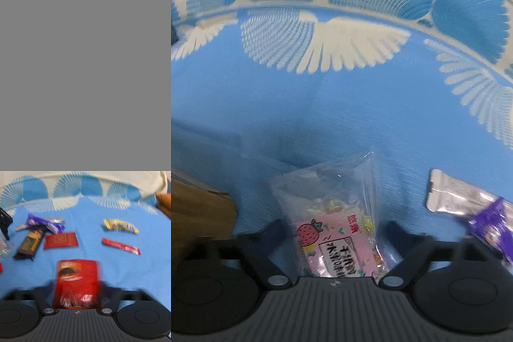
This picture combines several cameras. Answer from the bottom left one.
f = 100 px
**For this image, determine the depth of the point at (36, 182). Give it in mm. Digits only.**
339

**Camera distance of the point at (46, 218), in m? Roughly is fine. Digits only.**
0.29

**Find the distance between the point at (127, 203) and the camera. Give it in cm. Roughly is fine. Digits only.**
47

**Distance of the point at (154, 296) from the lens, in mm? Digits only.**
142

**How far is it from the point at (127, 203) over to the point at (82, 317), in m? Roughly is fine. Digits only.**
0.60

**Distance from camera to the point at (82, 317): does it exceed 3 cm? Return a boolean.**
True

